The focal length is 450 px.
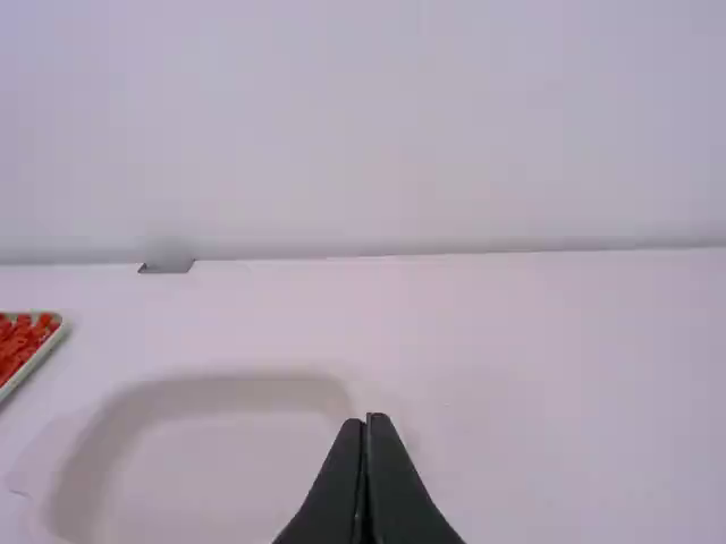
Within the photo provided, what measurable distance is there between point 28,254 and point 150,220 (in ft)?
0.592

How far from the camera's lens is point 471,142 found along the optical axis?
533mm

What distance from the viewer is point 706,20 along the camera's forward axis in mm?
476

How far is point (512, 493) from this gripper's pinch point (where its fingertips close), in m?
0.242

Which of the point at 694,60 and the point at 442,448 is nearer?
the point at 442,448

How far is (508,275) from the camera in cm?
53.0

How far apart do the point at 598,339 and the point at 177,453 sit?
381 mm

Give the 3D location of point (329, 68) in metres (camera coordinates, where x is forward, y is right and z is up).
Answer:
(0.492, -0.039, 0.232)

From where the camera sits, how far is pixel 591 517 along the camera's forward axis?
0.901ft

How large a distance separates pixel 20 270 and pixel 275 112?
38.7cm

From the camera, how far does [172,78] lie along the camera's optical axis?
0.492 m

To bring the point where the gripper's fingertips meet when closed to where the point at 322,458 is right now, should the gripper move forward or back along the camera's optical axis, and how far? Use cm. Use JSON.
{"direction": "forward", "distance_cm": 21.7}

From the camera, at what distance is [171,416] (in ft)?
1.120

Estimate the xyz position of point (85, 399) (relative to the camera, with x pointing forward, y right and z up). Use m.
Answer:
(0.368, -0.233, -0.102)

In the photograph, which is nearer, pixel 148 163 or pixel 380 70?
pixel 380 70

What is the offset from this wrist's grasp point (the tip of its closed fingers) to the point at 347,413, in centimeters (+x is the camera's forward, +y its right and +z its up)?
(22.8, -1.3, -6.4)

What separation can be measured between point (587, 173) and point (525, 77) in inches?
5.79

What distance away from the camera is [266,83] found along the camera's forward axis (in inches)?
19.55

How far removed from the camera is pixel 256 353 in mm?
418

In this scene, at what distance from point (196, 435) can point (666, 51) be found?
61.2 cm

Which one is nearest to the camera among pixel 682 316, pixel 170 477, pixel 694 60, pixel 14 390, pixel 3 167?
pixel 170 477

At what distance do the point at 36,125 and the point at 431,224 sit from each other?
1.596 feet

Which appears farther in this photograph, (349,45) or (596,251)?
(596,251)

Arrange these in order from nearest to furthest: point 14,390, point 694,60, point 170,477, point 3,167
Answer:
point 170,477, point 14,390, point 694,60, point 3,167

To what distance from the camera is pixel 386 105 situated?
1.679 feet

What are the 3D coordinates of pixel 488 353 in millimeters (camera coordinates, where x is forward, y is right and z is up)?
(412, 115, -70)

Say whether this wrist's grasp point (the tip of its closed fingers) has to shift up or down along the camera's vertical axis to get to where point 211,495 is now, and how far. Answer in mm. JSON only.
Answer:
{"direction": "down", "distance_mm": 109}
